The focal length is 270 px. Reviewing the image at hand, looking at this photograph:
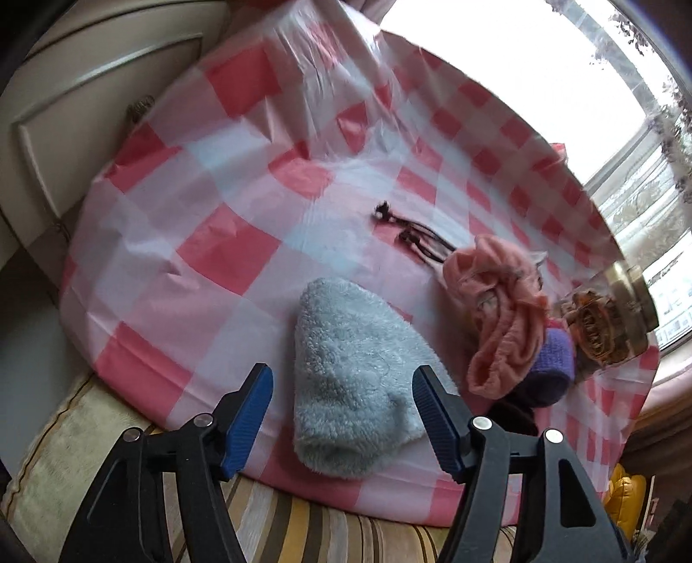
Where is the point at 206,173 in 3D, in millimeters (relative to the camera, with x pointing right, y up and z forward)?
(-93, 87, 154)

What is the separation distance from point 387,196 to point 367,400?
218 millimetres

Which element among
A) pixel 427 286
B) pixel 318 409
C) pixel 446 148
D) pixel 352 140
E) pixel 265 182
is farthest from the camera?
pixel 446 148

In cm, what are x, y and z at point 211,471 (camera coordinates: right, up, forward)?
(-3.6, -4.8, 5.7)

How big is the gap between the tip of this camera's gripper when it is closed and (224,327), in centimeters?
6.9

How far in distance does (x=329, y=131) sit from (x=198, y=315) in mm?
224

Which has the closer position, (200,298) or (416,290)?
(200,298)

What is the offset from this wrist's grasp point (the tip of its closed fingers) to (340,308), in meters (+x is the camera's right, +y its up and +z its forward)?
(0.000, 0.030, 0.015)

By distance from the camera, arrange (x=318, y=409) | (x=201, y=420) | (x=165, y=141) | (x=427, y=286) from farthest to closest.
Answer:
(x=427, y=286) > (x=165, y=141) > (x=318, y=409) > (x=201, y=420)

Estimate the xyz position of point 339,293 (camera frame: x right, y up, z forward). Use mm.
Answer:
(-1, 3, 152)

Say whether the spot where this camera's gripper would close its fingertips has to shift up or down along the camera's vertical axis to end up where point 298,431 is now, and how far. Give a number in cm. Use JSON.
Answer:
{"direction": "down", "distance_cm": 2.6}

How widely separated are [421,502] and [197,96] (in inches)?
12.77

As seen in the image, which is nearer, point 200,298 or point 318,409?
point 318,409

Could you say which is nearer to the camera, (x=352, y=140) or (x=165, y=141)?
(x=165, y=141)

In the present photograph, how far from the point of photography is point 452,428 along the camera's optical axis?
0.235 ft

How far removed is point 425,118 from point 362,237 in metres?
0.334

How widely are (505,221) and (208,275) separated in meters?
0.452

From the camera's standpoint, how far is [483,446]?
61 millimetres

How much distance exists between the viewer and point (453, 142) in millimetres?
399

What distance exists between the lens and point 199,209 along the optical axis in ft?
0.510

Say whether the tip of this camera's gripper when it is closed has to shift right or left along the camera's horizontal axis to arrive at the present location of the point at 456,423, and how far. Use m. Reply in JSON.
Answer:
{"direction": "right", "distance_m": 0.037}

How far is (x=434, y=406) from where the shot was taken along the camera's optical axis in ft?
0.284

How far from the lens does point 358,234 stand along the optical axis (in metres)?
0.219

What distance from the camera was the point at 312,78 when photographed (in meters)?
0.183

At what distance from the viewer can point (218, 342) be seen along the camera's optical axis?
0.447 feet

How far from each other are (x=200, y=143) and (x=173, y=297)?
0.112 metres

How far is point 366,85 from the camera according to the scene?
0.821 ft
